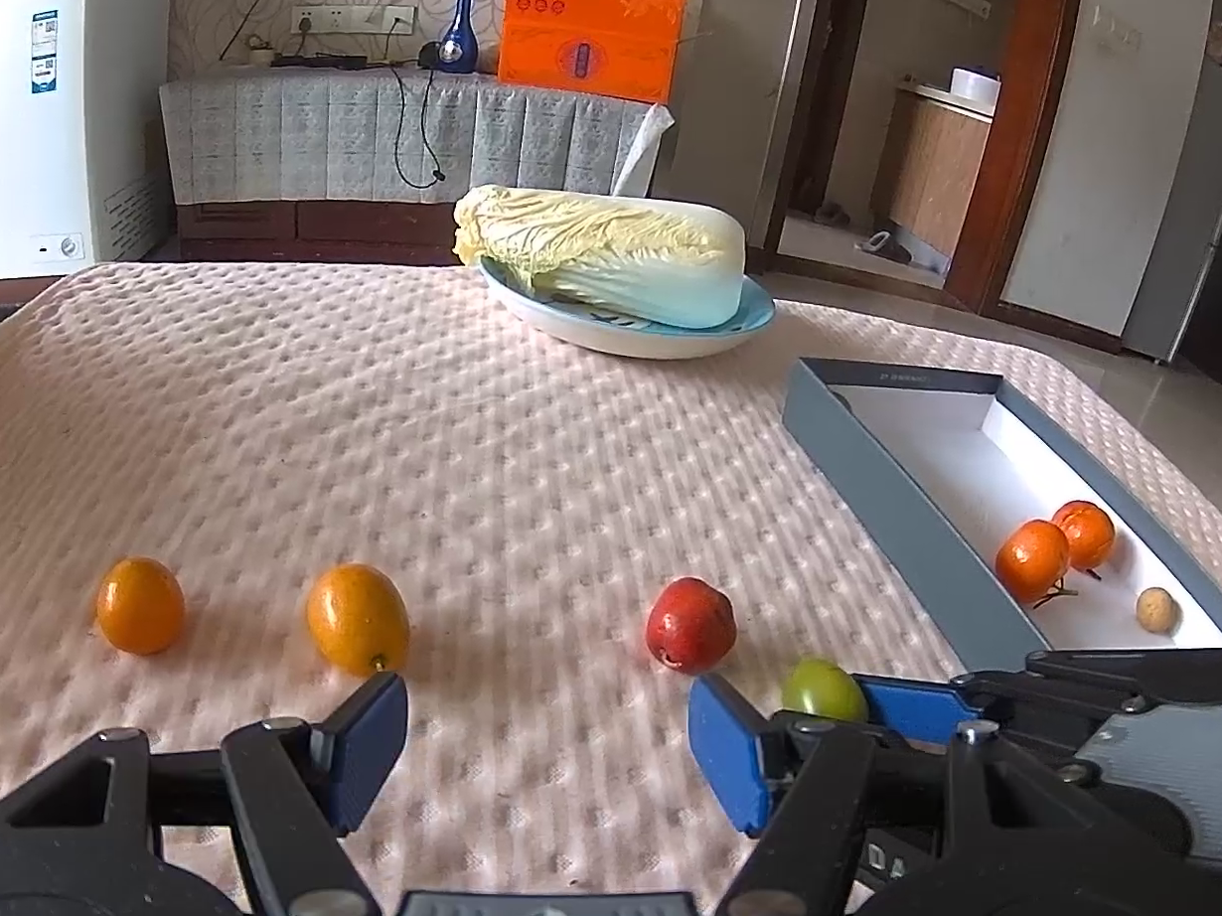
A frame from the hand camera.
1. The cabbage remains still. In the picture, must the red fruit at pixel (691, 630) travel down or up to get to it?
Up.
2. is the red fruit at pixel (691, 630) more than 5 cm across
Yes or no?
No.
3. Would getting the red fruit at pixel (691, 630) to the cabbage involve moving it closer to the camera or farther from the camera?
Farther.
